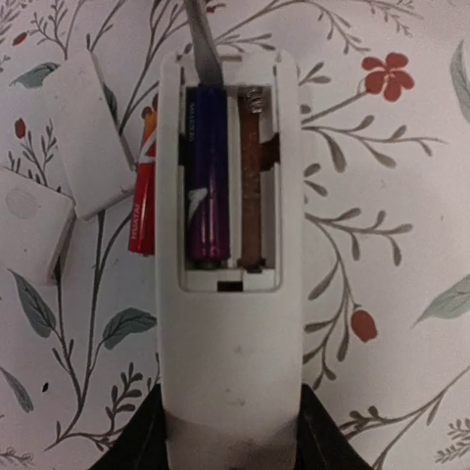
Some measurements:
Q: To lose sight of the red battery at pixel 142,220 as quickly as possible by panning, which way should the camera go, left or right?
A: right
Q: Moving your eyes upward from the bottom of the picture, which do you hit first: the red battery at pixel 142,220 or the purple battery at pixel 208,141?
A: the red battery
